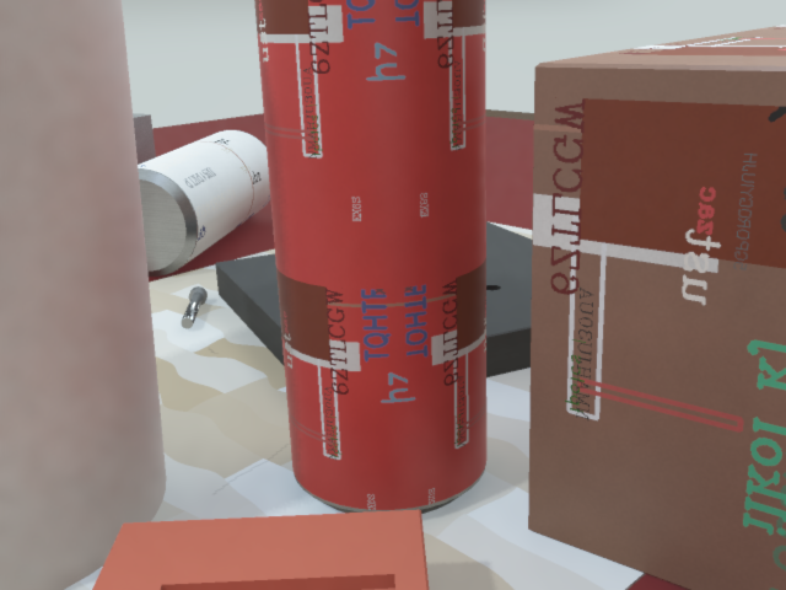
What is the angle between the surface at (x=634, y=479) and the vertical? About 0°
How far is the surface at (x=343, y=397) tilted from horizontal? About 90°
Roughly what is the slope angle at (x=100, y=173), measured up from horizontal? About 88°
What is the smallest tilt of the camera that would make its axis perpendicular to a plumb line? About 18°
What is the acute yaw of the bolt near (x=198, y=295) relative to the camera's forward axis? About 4°
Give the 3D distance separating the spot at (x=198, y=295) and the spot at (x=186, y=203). About 2.2 in
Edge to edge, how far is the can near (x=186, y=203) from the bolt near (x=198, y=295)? About 1.5 in
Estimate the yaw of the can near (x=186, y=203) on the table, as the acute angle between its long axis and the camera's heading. About 11°
